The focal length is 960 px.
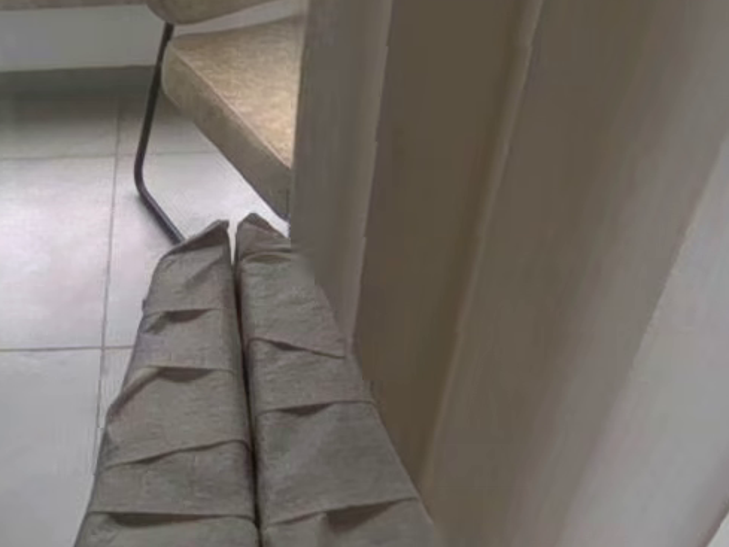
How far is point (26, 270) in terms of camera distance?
1698mm

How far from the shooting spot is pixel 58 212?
1822 mm

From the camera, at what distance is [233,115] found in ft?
4.73

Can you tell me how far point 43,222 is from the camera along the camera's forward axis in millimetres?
1795

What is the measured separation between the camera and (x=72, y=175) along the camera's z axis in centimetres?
190.4

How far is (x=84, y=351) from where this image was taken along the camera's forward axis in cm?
157.9

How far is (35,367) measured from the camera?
154.5cm
